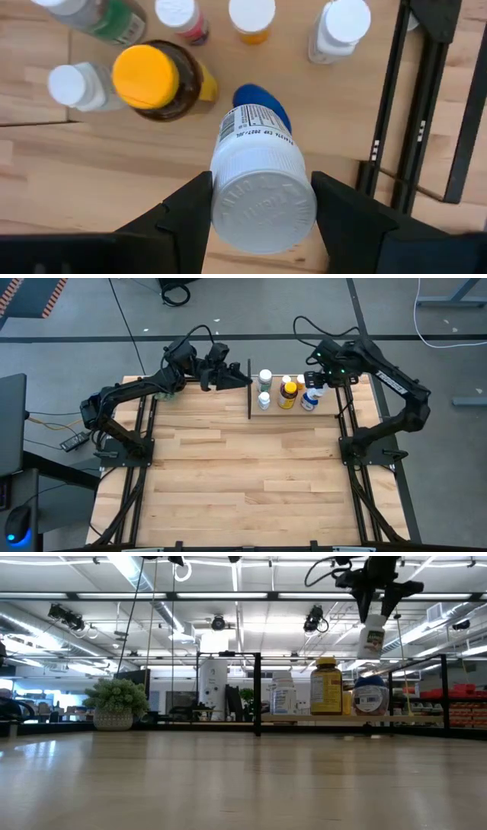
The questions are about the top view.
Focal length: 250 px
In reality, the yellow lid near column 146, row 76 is 4.9 centimeters wide.
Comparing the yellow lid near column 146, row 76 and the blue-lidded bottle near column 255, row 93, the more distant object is the blue-lidded bottle.
